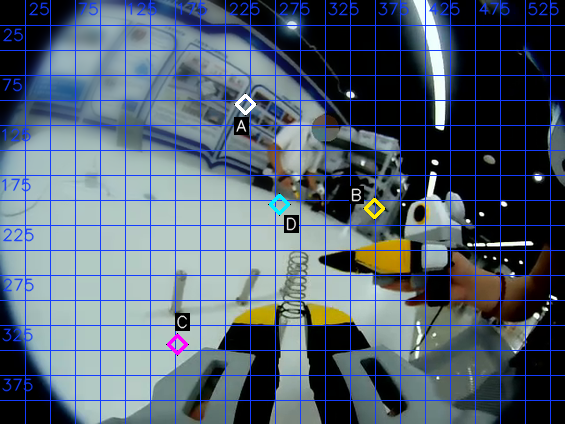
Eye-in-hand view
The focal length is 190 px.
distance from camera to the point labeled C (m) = 0.126
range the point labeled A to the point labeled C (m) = 2.480
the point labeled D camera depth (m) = 1.118
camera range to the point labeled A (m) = 2.024
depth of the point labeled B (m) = 2.986
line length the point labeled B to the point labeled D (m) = 2.431
